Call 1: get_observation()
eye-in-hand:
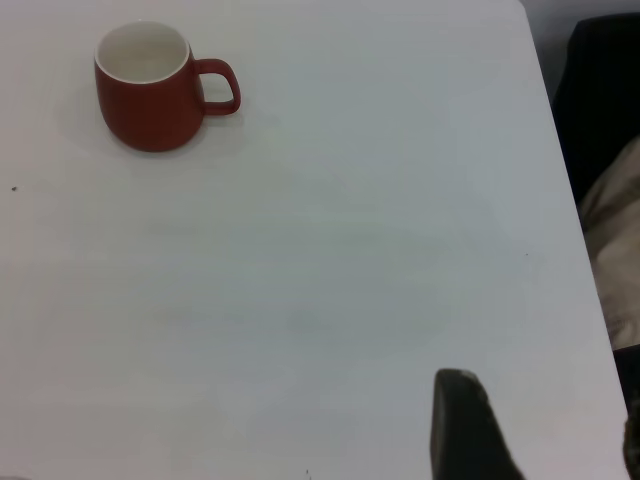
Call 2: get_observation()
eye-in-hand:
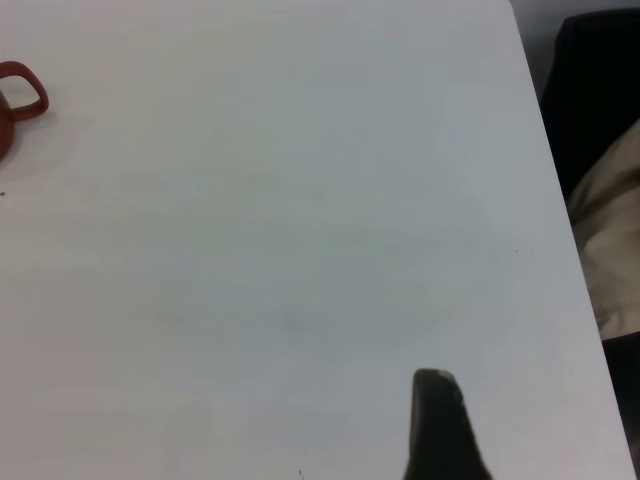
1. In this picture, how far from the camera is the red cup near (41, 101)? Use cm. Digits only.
54.2
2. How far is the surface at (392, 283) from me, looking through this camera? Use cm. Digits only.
50.0
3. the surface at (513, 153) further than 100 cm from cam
no
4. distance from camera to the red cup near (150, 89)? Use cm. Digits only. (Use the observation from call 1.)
48.5
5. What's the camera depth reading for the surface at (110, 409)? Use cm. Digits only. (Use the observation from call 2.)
43.1
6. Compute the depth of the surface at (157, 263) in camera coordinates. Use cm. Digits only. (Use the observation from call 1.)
49.2
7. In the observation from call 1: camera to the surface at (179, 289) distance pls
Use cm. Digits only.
48.2
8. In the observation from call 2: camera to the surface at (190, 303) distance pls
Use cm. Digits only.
47.7
